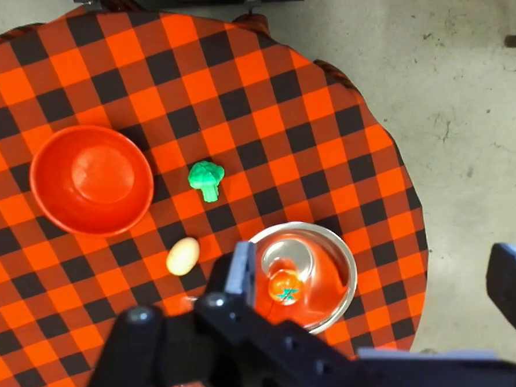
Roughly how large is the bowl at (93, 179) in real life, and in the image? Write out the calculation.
Physical span ≈ 15.9 cm
Opposite edges: (85, 234), (97, 126)
Span in pixels = √((97 − 85)² + (234 − 126)²) = 109 px
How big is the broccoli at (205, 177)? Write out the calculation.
Physical span ≈ 4.9 cm
Opposite edges: (201, 193), (210, 161)
Span in pixels = √((210 − 201)² + (193 − 161)²) = 33 px
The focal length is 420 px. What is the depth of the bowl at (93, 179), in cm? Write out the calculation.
Distance from the camera = focal length × physical span ÷ span in pixels = 420 × 15.9 ÷ 109 = 61.3 cm
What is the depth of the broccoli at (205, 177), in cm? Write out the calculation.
Distance from the camera = focal length × physical span ÷ span in pixels = 420 × 4.9 ÷ 33 = 62.4 cm
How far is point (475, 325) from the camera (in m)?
1.697
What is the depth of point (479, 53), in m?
1.356
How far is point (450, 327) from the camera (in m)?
1.687
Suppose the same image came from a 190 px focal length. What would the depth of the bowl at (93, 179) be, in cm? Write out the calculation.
Distance from the camera = focal length × physical span ÷ span in pixels = 190 × 15.9 ÷ 109 = 27.7 cm
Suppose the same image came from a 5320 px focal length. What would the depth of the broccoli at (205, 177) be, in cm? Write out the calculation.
Distance from the camera = focal length × physical span ÷ span in pixels = 5320 × 4.9 ÷ 33 = 789.9 cm
